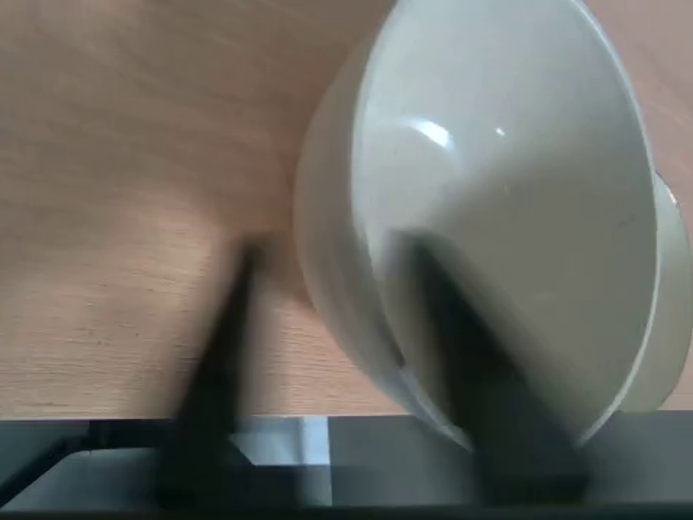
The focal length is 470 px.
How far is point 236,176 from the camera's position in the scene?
16.0cm

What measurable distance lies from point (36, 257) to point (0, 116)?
0.129 ft

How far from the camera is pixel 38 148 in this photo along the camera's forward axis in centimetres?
12.3

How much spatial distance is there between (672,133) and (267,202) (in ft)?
1.321

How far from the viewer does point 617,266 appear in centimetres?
16.8

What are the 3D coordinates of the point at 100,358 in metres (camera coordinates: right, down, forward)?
(-0.070, 0.028, 0.127)

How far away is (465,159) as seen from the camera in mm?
187

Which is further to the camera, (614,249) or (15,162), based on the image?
(614,249)

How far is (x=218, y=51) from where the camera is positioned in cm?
16.1

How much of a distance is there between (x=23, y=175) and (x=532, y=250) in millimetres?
166

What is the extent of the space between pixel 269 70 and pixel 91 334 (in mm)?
111

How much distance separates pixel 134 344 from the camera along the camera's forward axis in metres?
0.134

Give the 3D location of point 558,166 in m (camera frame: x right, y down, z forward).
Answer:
(0.078, -0.034, 0.182)

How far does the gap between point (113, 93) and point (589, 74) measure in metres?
0.161

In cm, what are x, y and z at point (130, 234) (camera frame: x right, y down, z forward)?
(-6.5, -0.8, 13.6)

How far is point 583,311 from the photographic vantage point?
168 millimetres

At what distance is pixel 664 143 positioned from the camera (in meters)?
0.408

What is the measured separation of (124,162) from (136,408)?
74mm

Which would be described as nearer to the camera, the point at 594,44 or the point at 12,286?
the point at 12,286

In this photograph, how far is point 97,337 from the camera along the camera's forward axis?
127mm

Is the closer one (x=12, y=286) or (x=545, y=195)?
(x=12, y=286)
